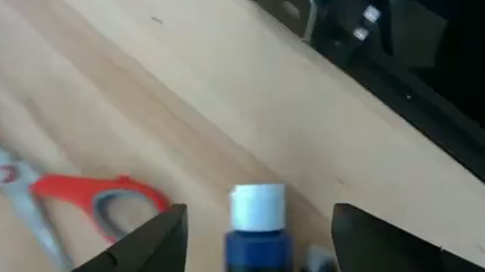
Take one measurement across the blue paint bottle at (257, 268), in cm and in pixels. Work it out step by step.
Real span ~ 3.1 cm
Edges: (226, 268), (292, 268)
Span in pixels = 292 - 226 = 66 px
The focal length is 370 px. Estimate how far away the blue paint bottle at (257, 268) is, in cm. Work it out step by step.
Distance from the camera = focal length * real span / span in pixels = 370 * 3.1 / 66 = 17.4 cm
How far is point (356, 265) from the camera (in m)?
0.091
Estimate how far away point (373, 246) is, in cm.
8.2
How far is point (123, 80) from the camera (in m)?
0.214
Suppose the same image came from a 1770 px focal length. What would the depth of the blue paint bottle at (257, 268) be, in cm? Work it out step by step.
Distance from the camera = focal length * real span / span in pixels = 1770 * 3.1 / 66 = 83.1 cm
